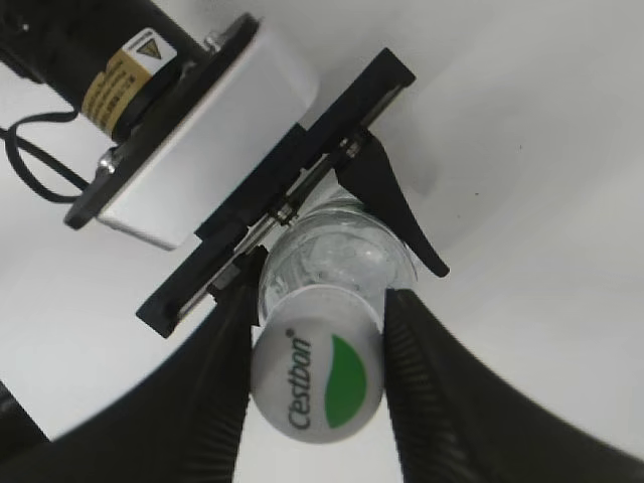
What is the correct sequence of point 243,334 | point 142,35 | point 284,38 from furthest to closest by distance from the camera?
point 142,35
point 284,38
point 243,334

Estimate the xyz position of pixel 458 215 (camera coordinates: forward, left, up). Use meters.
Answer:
(0.267, -0.072, 0.004)

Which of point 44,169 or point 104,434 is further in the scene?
point 44,169

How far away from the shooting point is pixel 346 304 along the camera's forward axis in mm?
109

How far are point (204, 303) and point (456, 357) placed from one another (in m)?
0.23

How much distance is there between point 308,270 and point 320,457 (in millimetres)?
179

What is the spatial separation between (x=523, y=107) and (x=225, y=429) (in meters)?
0.23

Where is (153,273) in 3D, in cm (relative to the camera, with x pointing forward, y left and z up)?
(29.4, 10.2, -3.0)

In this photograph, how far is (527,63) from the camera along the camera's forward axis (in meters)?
0.25

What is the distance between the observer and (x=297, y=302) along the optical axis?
111 mm

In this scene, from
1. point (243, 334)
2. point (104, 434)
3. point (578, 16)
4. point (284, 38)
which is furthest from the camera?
point (578, 16)

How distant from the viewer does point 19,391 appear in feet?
1.03

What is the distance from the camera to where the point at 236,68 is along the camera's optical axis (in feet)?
0.41

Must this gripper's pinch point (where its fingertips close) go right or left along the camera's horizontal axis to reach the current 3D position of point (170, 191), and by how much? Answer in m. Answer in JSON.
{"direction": "left", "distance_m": 0.039}

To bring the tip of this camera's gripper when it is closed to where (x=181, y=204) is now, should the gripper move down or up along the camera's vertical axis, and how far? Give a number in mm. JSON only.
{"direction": "up", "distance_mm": 30}

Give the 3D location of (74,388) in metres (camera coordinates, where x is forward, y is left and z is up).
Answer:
(0.309, 0.155, -0.103)

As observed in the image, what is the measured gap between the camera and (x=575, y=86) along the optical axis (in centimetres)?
25.1

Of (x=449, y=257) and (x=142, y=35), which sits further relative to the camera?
(x=449, y=257)

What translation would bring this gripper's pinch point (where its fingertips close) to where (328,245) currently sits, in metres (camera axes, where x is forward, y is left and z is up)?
(0.040, -0.002, 0.018)

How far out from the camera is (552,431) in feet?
0.21

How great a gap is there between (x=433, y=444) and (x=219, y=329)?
0.04 metres

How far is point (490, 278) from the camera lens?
0.877ft

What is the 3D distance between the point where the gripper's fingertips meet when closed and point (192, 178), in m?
0.05

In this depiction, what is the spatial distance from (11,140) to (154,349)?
14.2 centimetres

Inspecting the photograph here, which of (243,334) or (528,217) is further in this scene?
(528,217)

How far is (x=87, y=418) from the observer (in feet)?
1.02
